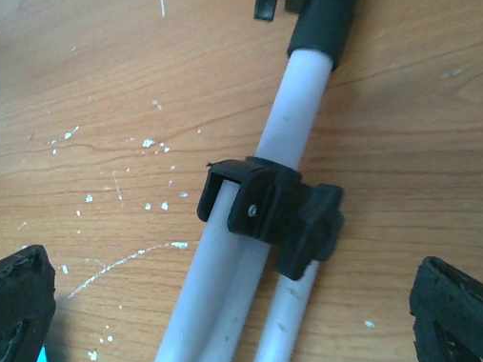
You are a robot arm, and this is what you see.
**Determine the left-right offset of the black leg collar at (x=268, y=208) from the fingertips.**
12 millimetres to the right

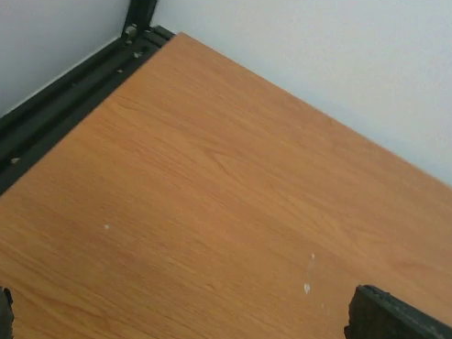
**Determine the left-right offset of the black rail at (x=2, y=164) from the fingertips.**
131 millimetres to the left

